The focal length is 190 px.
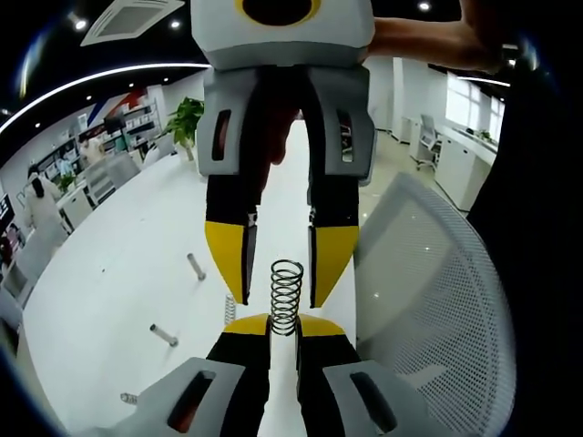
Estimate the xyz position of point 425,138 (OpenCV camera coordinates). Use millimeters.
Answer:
(2144, -1365, 2168)

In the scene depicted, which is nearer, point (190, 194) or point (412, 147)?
point (190, 194)

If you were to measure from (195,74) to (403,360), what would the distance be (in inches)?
286.03

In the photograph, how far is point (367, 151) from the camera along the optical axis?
78 millimetres

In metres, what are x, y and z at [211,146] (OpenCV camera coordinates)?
(-0.035, -0.038, 0.080)

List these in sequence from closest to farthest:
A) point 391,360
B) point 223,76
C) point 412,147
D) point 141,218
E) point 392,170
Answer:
point 223,76, point 391,360, point 141,218, point 392,170, point 412,147

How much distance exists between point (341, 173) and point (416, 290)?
0.781 feet

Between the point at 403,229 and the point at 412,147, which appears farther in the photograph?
the point at 412,147

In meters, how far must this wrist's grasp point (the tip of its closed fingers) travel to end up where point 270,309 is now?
0.16

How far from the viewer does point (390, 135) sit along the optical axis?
4336 mm

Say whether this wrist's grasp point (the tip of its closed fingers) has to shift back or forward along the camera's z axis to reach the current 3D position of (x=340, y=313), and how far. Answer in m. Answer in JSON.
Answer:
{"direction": "forward", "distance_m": 0.134}

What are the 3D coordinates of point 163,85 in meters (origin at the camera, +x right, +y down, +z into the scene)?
(-4.362, -5.024, 4.327)

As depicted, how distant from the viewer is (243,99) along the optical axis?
7.6cm

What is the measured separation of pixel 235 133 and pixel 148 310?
344 millimetres

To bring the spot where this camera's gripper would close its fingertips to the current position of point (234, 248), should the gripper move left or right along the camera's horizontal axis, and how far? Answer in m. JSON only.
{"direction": "left", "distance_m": 0.028}

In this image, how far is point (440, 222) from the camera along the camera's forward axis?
7.87 inches

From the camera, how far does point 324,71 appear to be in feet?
0.23

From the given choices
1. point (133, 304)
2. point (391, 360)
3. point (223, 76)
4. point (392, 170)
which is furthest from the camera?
point (392, 170)

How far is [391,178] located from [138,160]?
151.36 inches

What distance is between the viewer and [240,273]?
0.297ft

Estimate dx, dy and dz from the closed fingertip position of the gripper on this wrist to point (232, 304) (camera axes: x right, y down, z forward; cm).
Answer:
(-8.6, 5.9, 15.3)

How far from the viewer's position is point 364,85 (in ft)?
0.23

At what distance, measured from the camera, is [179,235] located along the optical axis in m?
0.41

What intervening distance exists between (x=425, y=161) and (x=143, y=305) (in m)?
3.67

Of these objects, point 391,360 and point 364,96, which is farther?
point 391,360

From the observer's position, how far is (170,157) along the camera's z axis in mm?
1080

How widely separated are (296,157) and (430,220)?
2.036 feet
